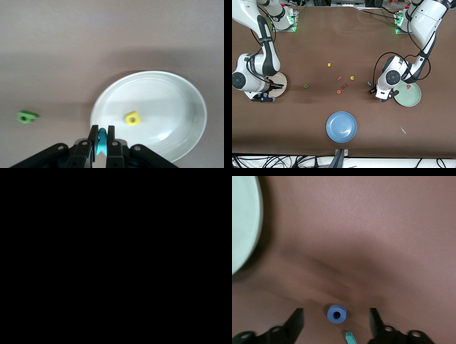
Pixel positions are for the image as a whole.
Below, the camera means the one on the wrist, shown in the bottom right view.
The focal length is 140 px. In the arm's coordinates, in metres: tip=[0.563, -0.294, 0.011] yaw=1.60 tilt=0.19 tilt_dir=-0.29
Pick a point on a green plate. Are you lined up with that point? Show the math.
Green plate: pixel (243, 222)
Where the gripper would land: (337, 306)
Error right in the picture: about -0.108 m
Error up in the picture: about 0.109 m
Picture right, in the arm's axes = (cos(yaw), sin(yaw)) = (cos(1.60), sin(1.60)) = (-0.029, 1.000)
Picture up, in the arm's axes = (-sin(yaw), cos(yaw)) = (-1.000, -0.029)
Move = error right * picture right + error up * picture up = -0.108 * (-0.029, 1.000) + 0.109 * (-1.000, -0.029) = (-0.106, -0.111) m
New position = tip + move = (0.563, -0.294) + (-0.106, -0.111) = (0.457, -0.405) m
Distance to move = sqrt((-0.106)^2 + (-0.111)^2) = 0.153 m
Lined up (within 0.02 m)? 0.153 >= 0.02, so no
